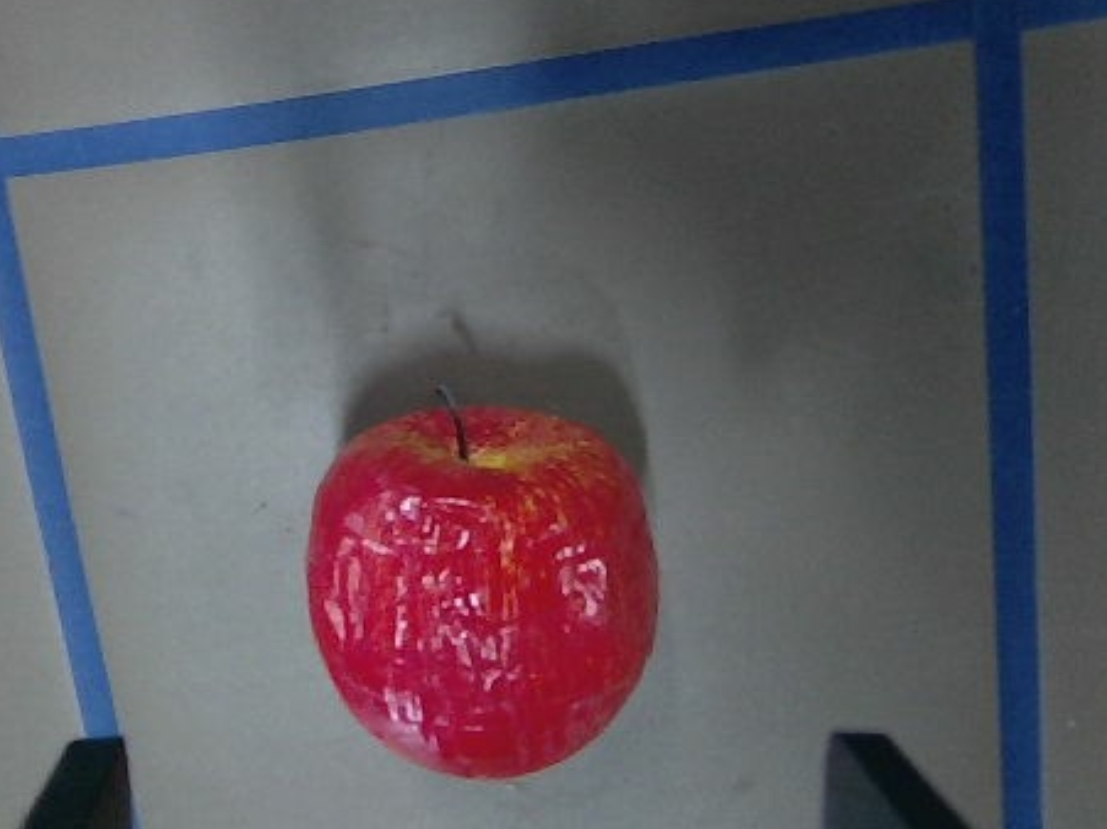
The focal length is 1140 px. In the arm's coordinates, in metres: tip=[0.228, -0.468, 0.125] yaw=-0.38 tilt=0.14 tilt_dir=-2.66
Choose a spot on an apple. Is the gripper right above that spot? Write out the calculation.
Apple: pixel (482, 582)
Where the gripper would land: (488, 570)
Offset right in the picture ~ -0.001 m
Offset up in the picture ~ -0.002 m
Picture right, in the arm's axes = (cos(yaw), sin(yaw)) = (cos(-0.38), sin(-0.38)) = (0.929, -0.371)
Picture up, in the arm's axes = (-sin(yaw), cos(yaw)) = (0.371, 0.929)
Move = offset right * picture right + offset up * picture up = -0.001 * (0.929, -0.371) + (-0.002) * (0.371, 0.929) = (-0.002, -0.001) m
Goal = tip + move = (0.228, -0.468) + (-0.002, -0.001) = (0.226, -0.469) m
Distance to move = sqrt((-0.002)**2 + (-0.001)**2) = 0.002 m
Lined up (within 0.02 m)? 0.002 < 0.02, so yes
